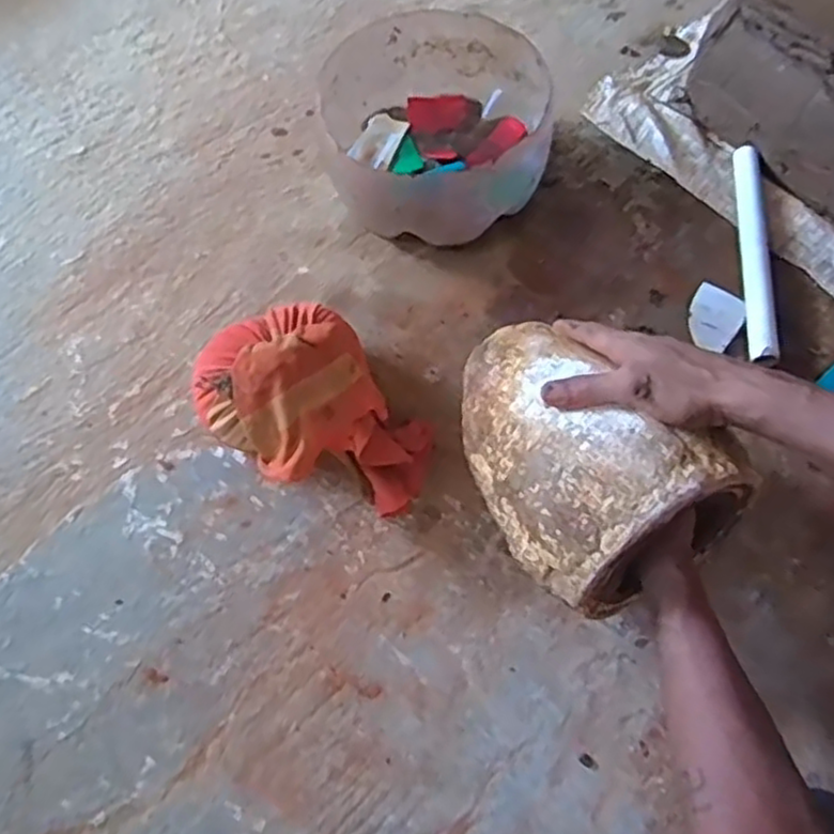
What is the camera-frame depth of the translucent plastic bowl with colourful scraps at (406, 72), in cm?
79.6
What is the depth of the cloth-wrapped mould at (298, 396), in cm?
65.1
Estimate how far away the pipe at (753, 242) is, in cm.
75.9
